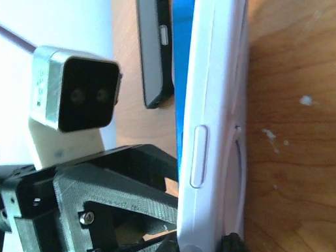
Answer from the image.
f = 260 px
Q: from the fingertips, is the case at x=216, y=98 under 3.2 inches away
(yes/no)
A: Yes.
